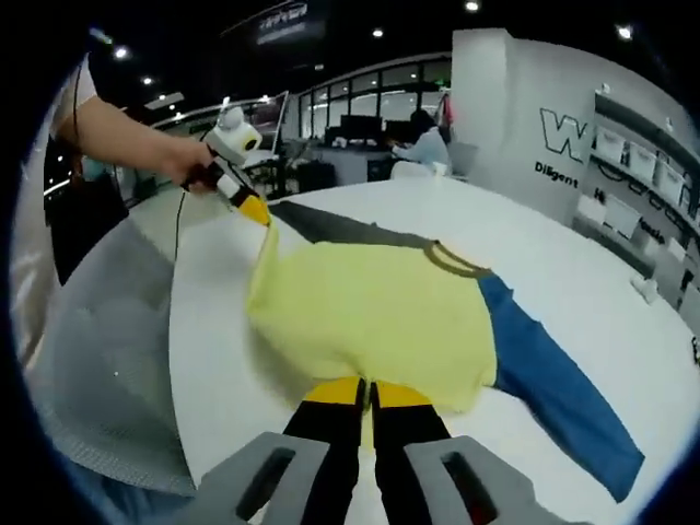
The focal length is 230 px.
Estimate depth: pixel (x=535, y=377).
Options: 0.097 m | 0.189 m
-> 0.189 m
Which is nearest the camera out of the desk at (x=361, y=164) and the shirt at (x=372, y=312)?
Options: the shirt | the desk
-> the shirt
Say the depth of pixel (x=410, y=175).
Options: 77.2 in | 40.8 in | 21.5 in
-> 77.2 in
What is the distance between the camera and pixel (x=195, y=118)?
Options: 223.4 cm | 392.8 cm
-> 392.8 cm
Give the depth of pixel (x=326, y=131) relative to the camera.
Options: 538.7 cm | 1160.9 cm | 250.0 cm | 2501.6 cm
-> 250.0 cm
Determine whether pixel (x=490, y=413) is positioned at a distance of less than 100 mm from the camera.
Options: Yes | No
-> No
